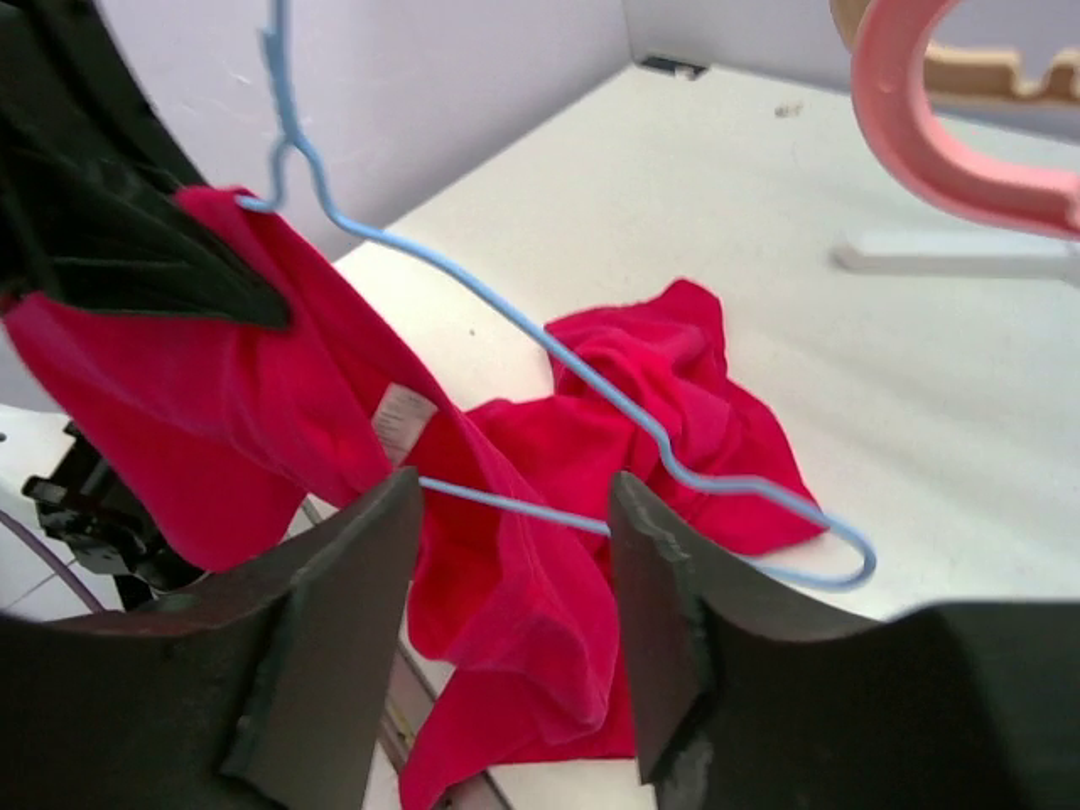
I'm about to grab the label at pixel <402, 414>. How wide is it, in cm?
approximately 2 centimetres
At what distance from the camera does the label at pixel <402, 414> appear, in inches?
approximately 11 inches
